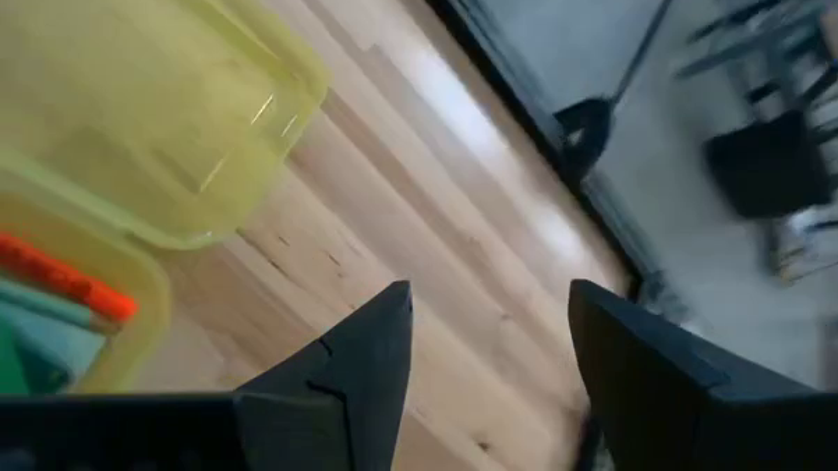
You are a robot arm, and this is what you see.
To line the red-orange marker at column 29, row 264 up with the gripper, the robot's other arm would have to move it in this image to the right.
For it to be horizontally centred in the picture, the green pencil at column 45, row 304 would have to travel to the right.
